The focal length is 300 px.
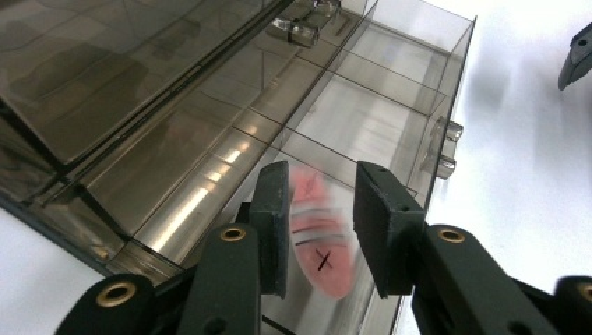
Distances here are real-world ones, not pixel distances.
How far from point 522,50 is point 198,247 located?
0.271m

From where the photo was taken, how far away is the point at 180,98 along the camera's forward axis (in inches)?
2.98

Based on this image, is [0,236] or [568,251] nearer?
[0,236]

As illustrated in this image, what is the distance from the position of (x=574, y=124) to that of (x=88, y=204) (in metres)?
0.256

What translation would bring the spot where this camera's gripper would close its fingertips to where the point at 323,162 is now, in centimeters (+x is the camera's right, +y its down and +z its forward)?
(0.4, -1.0, 3.7)

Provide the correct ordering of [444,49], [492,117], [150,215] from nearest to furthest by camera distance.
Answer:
[150,215] → [492,117] → [444,49]

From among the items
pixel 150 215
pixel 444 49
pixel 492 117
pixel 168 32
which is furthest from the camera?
pixel 444 49

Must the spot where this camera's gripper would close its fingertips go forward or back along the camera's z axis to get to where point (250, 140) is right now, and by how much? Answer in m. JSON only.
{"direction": "forward", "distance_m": 0.038}

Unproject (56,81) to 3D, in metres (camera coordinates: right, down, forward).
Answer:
(-0.037, -0.013, 0.046)

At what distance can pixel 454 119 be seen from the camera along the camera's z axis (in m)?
0.181

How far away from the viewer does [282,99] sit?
17.0cm

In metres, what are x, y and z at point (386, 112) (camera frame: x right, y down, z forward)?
(0.052, -0.032, 0.176)

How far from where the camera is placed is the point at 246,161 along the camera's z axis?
0.144 m

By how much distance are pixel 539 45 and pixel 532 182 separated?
14.8 centimetres

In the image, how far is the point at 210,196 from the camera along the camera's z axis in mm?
132

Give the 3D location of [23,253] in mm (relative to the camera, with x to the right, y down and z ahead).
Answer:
(-102, 32, 112)

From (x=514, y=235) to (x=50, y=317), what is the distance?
0.191 m

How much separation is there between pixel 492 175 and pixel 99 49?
0.177 m

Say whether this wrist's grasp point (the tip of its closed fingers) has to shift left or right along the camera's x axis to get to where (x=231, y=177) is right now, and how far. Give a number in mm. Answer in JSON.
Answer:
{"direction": "left", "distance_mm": 39}

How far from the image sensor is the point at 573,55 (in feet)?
0.461

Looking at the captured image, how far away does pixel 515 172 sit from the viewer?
163mm

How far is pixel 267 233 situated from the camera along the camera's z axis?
68 millimetres

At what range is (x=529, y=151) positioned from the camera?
6.82 inches

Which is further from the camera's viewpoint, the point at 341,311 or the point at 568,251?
the point at 568,251

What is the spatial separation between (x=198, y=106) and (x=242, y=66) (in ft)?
0.074

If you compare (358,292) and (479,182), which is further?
(479,182)

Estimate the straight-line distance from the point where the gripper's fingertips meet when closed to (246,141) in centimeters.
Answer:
5.4
